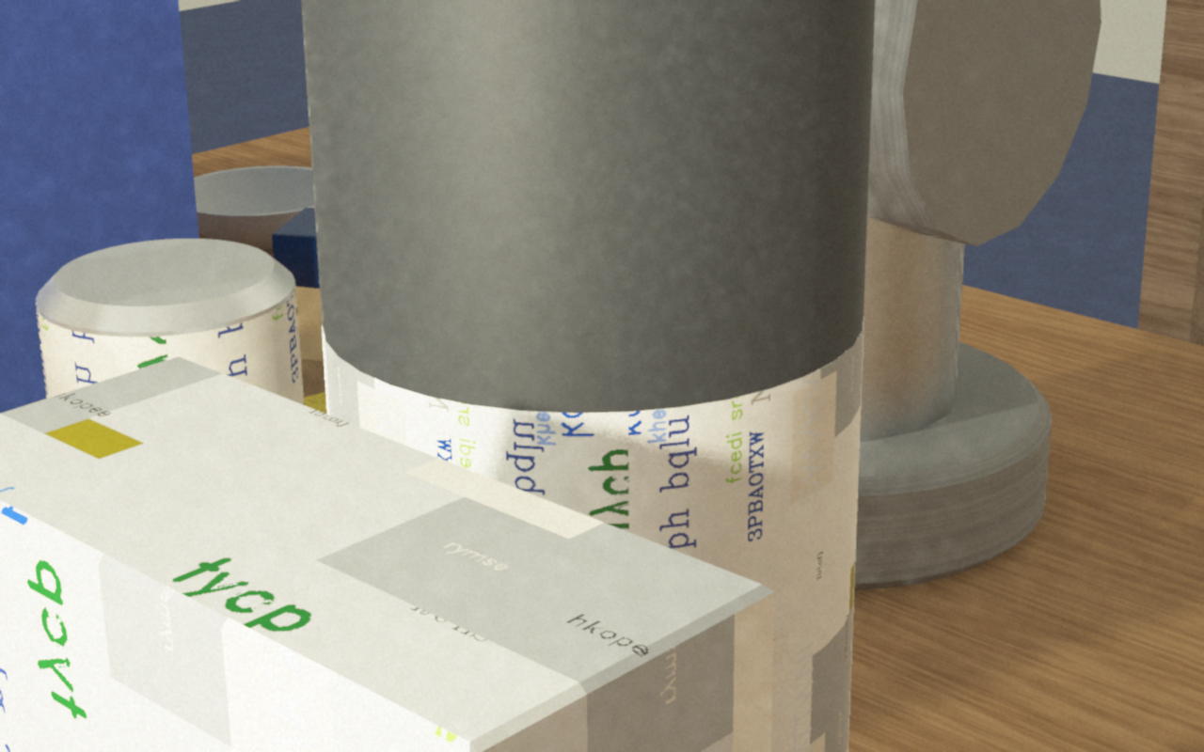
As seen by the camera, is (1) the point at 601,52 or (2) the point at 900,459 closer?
(1) the point at 601,52

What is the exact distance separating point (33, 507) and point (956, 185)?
382 mm

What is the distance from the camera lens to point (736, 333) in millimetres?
294

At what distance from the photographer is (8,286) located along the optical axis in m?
0.604

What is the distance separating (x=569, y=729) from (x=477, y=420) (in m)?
0.135

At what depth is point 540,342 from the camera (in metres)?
0.290

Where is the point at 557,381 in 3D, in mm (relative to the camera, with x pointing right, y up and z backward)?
(-6, -1, -292)

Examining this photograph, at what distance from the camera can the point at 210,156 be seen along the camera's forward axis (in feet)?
3.372

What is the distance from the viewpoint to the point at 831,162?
298 millimetres

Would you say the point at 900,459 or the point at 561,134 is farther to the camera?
the point at 900,459

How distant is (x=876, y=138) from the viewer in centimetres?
52.6

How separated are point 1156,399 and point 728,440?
17.52 inches

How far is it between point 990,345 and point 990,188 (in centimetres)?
20.9

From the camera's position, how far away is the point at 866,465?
572mm

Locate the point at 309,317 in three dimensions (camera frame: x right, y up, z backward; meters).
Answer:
(-0.104, 0.021, -0.730)

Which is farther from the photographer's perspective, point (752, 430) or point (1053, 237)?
point (1053, 237)

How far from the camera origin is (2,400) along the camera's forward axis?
610mm

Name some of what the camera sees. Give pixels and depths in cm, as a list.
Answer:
- bowl [251, 198]: 92.0 cm
